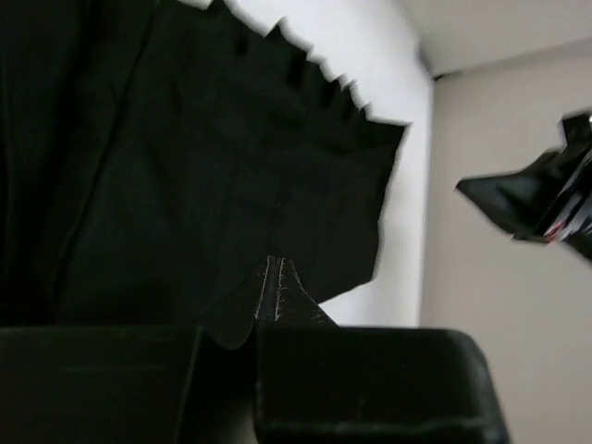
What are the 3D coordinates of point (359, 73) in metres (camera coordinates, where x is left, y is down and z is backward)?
(-0.085, -0.185, -0.439)

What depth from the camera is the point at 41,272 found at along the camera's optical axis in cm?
15.8

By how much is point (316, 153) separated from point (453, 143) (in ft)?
1.799

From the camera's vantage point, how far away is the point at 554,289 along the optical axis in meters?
0.658

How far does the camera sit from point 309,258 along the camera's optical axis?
13.46 inches

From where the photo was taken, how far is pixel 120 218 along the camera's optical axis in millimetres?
183

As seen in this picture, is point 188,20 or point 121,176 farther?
point 188,20

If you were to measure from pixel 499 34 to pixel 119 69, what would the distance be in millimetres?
649

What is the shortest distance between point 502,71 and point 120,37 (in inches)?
30.75

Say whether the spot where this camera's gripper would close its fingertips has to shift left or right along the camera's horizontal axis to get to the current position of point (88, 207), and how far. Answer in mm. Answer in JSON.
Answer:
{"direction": "left", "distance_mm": 90}

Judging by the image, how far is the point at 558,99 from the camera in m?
0.671

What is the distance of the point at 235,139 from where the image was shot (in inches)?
9.83

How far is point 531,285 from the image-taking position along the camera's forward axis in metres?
0.678

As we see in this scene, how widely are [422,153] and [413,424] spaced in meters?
0.722

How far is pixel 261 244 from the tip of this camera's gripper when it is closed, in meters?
0.134

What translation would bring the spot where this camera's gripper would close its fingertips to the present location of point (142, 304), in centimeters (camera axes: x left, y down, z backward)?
(7.5, 2.7, -5.0)

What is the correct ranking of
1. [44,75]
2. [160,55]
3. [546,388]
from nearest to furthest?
[44,75] → [160,55] → [546,388]

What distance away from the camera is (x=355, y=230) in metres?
0.418

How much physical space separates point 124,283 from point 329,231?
0.734 feet

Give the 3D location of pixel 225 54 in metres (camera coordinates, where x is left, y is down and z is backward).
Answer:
(0.042, -0.113, -0.238)

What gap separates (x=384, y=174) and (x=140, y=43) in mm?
359

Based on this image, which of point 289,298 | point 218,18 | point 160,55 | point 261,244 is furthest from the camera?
point 261,244

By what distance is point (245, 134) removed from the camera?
258 mm

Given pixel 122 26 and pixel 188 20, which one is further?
pixel 188 20

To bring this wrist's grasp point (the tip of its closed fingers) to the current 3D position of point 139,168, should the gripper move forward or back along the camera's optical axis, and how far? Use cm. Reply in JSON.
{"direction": "forward", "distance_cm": 3.9}

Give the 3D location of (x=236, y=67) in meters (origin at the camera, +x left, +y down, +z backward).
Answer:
(0.036, -0.108, -0.246)
